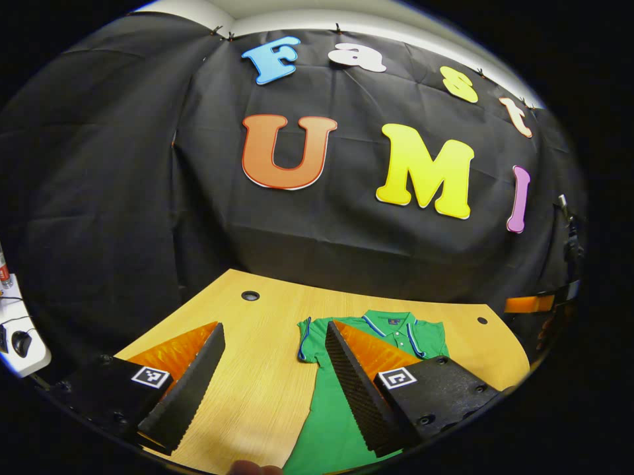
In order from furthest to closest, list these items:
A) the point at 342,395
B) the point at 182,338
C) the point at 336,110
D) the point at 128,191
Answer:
the point at 336,110 > the point at 128,191 > the point at 342,395 > the point at 182,338

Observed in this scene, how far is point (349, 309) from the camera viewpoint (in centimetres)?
56.0

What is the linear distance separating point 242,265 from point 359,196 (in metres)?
0.456

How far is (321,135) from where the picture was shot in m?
0.594

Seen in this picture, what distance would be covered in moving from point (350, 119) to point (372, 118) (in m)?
0.076

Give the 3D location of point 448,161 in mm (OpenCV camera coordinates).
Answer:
(443, -278, 554)

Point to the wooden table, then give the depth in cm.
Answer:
[256, 376], 27.9 cm

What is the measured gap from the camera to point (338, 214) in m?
0.619

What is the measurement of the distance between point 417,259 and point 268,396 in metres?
0.583

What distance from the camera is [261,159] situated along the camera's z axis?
2.004ft

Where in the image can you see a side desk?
(13, 325)

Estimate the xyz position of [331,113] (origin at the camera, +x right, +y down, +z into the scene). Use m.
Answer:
(0.065, -0.458, 0.583)

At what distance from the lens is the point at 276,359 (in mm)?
333

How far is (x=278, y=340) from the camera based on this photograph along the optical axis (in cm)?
39.0

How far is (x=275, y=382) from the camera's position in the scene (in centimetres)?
27.4

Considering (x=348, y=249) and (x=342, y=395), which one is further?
(x=348, y=249)

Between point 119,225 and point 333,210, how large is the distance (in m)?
0.642

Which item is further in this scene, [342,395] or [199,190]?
[199,190]

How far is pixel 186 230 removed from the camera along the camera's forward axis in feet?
2.029

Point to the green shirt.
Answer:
(332,422)
